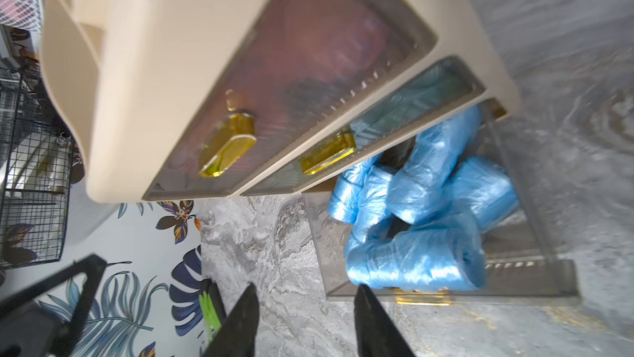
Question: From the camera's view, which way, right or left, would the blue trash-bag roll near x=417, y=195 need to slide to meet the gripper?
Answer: left

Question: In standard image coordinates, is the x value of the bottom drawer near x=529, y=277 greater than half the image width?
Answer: yes

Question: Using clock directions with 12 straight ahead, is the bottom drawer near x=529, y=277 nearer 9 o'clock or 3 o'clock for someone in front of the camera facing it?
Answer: 9 o'clock

